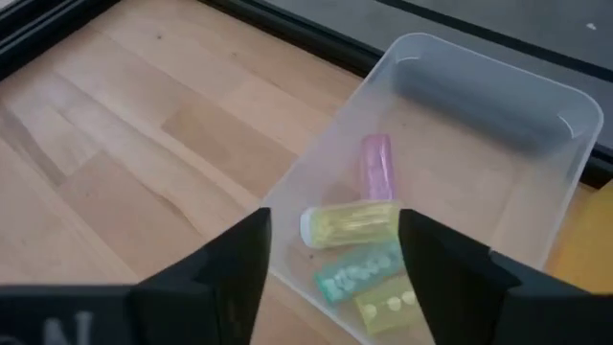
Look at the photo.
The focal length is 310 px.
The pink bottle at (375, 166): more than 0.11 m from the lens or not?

Yes

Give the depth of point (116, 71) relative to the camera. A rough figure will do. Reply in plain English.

About 0.31 m from the camera.

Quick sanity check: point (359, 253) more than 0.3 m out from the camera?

No

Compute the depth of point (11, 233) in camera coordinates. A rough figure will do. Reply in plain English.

Roughly 0.23 m.

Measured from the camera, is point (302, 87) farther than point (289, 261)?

Yes

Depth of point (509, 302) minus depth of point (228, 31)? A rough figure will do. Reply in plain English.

Estimated -0.27 m.

